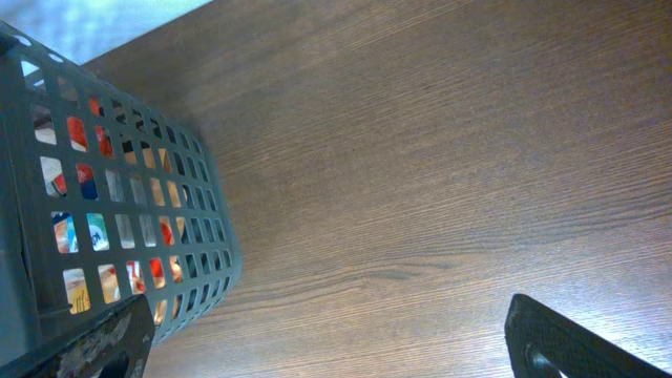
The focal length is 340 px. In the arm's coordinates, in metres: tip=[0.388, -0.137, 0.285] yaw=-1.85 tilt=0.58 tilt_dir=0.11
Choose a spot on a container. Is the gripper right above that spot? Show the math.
Container: at (200, 210)
Going straight down, the gripper lands at: (397, 245)
Offset right in the image ≈ -0.202 m
Offset up in the image ≈ 0.036 m
Image right, in the arm's axes = (cos(yaw), sin(yaw)) = (cos(-1.85), sin(-1.85)) = (-0.276, -0.961)
Image up, in the arm's axes = (-sin(yaw), cos(yaw)) = (0.961, -0.276)
Move = offset right × image right + offset up × image up = -0.202 × (-0.276, -0.961) + 0.036 × (0.961, -0.276) = (0.090, 0.184) m
New position = tip + move = (0.388, -0.137) + (0.090, 0.184) = (0.478, 0.047) m
Length of the move = √(0.090² + 0.184²) = 0.205 m
Lined up (within 0.02 m)? 0.205 ≥ 0.02, so no
